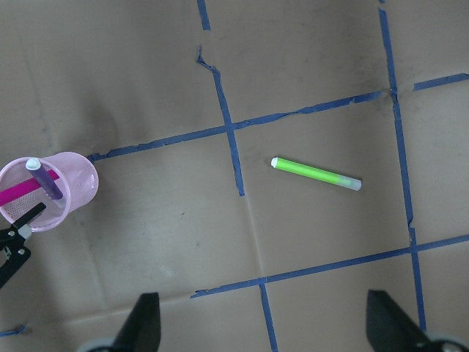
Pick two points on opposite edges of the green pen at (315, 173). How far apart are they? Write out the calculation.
Real span ≈ 13.7 cm
Edges: (271, 161), (361, 186)
Span in the image = sqrt((361 - 271)^2 + (186 - 161)^2) = 93 px
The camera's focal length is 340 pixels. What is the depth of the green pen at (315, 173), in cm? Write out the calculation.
Depth = focal length * real span / span in the image = 340 * 13.7 / 93 = 50.1 cm
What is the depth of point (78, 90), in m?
0.474
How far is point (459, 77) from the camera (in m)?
0.477
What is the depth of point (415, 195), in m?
0.505
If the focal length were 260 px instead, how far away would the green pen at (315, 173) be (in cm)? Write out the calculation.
Depth = focal length * real span / span in the image = 260 * 13.7 / 93 = 38.3 cm
